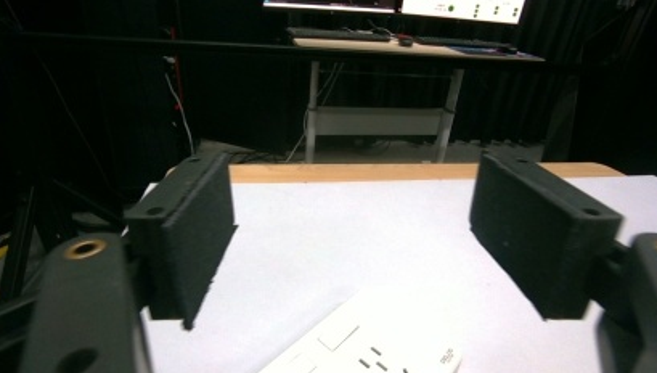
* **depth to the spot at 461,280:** 0.33 m
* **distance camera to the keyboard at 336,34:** 1.46 m
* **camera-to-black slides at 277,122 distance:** not visible
